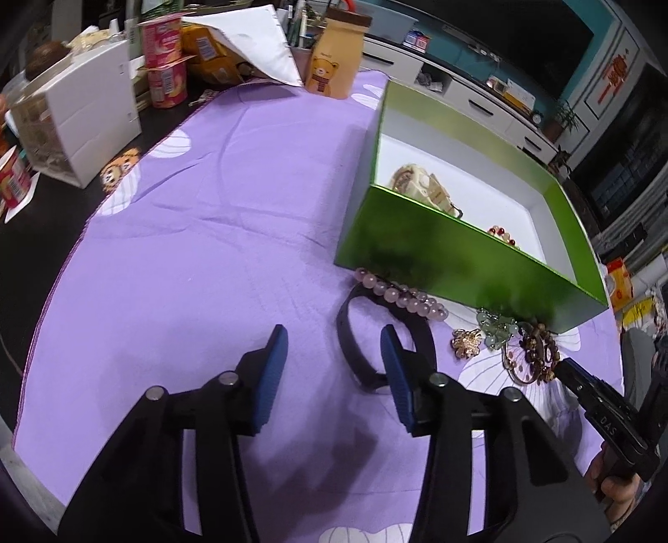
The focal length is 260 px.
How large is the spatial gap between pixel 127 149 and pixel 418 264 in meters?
0.296

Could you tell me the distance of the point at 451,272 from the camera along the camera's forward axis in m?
0.152

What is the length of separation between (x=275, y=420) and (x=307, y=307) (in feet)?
0.230

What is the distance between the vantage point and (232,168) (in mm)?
195

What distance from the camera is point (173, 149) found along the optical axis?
0.192 m

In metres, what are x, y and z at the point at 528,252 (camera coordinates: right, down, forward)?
(0.239, -0.015, 0.248)

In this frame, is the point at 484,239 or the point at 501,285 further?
the point at 501,285

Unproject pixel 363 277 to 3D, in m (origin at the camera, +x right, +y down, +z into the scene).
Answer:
(0.018, 0.007, 0.150)

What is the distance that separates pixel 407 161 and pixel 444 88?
5.746ft

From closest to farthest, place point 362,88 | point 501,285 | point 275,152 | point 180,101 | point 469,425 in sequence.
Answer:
1. point 469,425
2. point 501,285
3. point 275,152
4. point 180,101
5. point 362,88

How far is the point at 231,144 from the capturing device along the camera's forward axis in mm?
210

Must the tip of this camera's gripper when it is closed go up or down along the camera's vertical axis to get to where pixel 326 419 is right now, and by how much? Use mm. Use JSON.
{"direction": "down", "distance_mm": 50}

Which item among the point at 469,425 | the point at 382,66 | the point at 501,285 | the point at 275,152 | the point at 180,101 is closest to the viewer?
the point at 469,425

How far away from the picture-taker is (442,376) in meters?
0.075

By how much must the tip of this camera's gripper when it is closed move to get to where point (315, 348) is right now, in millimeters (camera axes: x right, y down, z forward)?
(-10, 14, 11)

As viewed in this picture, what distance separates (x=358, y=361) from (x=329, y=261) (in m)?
0.069

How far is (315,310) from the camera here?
0.503 ft

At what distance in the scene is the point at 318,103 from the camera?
0.955 ft

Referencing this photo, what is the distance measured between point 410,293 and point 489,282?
0.058 metres

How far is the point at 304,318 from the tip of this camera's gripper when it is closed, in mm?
26

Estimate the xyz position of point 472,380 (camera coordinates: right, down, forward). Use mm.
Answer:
(101, 84, 154)

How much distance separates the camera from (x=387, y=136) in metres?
0.280

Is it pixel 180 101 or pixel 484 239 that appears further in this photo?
pixel 180 101

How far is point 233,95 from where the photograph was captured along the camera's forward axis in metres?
0.260

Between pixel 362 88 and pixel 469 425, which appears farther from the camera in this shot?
pixel 362 88

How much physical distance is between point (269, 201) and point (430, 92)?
1856mm

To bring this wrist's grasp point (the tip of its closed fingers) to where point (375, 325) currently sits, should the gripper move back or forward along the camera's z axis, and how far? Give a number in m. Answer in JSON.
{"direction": "forward", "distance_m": 0.028}
